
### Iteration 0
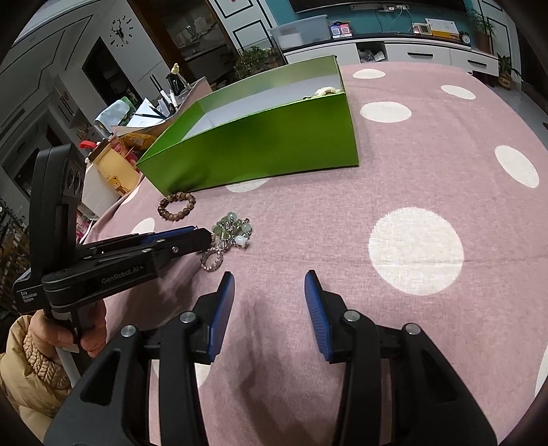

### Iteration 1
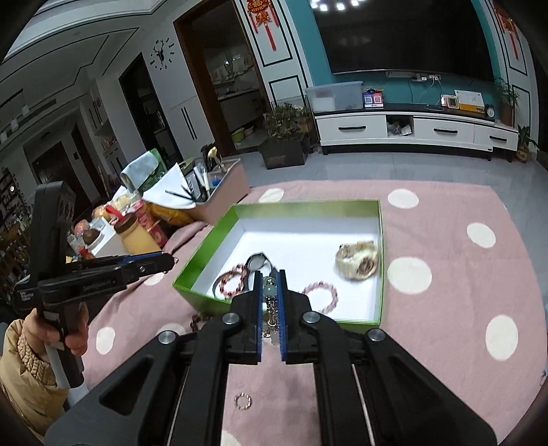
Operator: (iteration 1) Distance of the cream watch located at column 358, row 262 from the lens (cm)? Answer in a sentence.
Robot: From the lens, the cream watch located at column 358, row 262 is about 26 cm away.
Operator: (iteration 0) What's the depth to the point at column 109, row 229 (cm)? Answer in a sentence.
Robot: The estimated depth of the point at column 109, row 229 from the camera is 34 cm.
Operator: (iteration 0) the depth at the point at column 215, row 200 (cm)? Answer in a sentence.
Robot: The z-distance from the camera to the point at column 215, row 200 is 24 cm.
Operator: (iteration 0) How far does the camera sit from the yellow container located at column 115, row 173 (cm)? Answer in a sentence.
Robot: The depth of the yellow container located at column 115, row 173 is 36 cm.
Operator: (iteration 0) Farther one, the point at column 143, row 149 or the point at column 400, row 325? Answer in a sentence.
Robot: Of the pair the point at column 143, row 149 and the point at column 400, row 325, the one farther out is the point at column 143, row 149.
